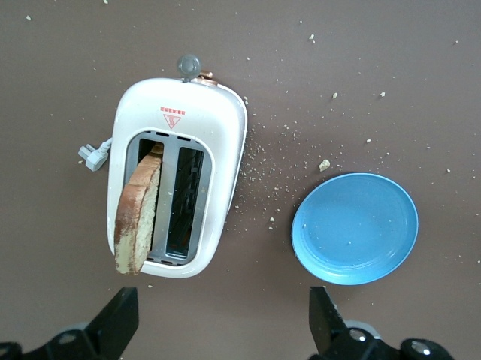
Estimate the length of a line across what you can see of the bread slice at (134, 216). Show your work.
Real size ≈ 10.8 cm
Opposite edges: (127, 273), (142, 159)
Apparent size = √((142 - 127)² + (273 - 159)²) = 115 px
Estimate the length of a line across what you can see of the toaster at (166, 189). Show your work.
Real size ≈ 23.4 cm
Opposite edges: (150, 274), (192, 64)
Apparent size = √((192 - 150)² + (274 - 64)²) = 214 px
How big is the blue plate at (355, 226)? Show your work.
Real size ≈ 19.5 cm
Opposite edges: (291, 229), (417, 229)
Apparent size = 417 - 291 = 126 px
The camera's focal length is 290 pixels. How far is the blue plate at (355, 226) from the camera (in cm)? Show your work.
Distance = focal length × real size / apparent size = 290 × 19.5 / 126 = 44.9 cm
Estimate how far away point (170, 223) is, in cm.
32.3
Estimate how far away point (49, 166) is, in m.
0.470
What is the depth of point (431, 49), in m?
0.395
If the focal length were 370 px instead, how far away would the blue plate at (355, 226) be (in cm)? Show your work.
Distance = focal length × real size / apparent size = 370 × 19.5 / 126 = 57.3 cm
